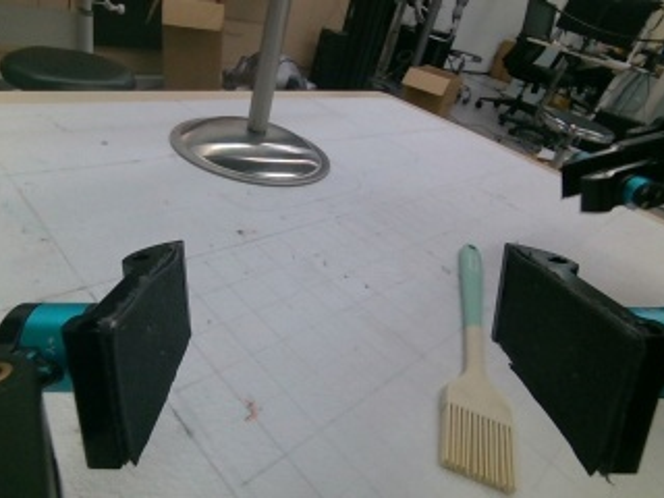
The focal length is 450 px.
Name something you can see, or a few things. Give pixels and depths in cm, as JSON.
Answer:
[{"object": "brush", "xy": [474, 364], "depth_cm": 24.6}]

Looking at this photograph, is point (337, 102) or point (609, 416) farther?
point (337, 102)

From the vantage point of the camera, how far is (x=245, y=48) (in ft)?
9.407

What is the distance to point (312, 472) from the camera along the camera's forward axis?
0.172 metres

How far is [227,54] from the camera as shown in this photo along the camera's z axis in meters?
2.798

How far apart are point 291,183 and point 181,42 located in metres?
2.051

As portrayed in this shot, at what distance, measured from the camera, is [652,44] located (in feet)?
10.880

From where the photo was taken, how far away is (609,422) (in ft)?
0.235

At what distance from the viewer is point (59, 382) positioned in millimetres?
70

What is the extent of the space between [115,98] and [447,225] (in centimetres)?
34.6

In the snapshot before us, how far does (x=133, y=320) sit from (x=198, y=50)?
2341 millimetres

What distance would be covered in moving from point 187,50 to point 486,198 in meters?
2.045

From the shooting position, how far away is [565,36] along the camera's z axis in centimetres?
354.1

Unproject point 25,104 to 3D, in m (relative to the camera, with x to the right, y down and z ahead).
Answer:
(-0.269, -0.127, 0.374)

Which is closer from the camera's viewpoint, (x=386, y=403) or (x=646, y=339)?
(x=646, y=339)

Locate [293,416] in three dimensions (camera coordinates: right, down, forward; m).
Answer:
(-0.017, 0.071, 0.190)

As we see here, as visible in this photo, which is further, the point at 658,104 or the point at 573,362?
the point at 658,104

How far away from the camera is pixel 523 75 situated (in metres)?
3.624
